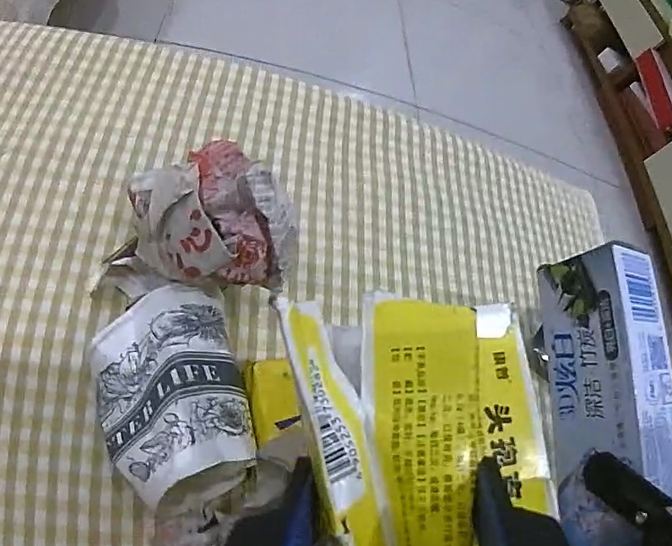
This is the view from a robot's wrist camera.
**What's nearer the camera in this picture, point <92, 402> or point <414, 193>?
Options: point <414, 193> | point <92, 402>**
point <92, 402>

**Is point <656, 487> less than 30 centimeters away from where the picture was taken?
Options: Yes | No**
Yes

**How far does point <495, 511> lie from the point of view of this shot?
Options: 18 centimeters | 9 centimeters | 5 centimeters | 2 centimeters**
9 centimeters

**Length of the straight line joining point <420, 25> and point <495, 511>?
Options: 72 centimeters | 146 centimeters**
146 centimeters

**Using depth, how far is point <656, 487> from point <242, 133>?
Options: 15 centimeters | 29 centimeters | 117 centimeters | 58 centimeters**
29 centimeters

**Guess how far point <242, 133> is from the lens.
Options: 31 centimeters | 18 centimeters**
31 centimeters

